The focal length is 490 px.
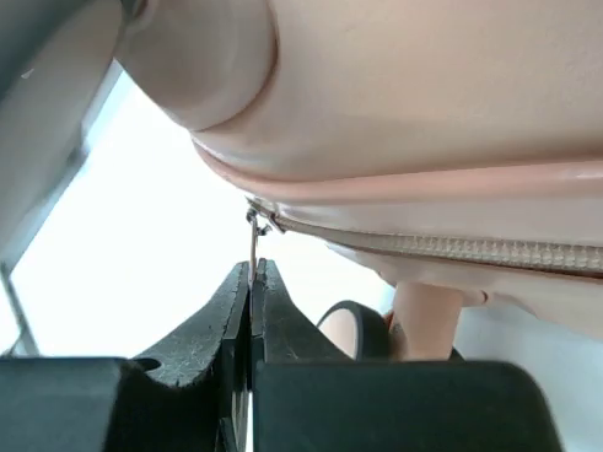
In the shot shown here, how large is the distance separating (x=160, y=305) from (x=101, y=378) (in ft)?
1.142

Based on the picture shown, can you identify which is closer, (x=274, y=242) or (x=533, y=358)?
(x=533, y=358)

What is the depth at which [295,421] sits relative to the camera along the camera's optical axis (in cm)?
3.1

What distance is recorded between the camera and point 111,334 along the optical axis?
0.390m

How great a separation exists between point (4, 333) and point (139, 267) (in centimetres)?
22.4

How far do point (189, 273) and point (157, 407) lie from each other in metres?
0.325

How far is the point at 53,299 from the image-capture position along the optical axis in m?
0.491

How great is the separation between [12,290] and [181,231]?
31.6 cm

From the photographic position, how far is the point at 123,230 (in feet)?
1.498

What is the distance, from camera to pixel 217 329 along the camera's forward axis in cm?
9.2

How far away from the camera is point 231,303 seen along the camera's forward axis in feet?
0.350

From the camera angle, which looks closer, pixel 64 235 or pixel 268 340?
pixel 268 340

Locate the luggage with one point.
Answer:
[455, 46]

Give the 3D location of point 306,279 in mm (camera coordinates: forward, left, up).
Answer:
(283, -2, -31)

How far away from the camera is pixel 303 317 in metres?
0.100

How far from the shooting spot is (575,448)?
17.2 cm

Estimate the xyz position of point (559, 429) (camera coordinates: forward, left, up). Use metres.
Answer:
(0.177, -0.090, -0.071)

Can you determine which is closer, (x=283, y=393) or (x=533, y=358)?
(x=283, y=393)
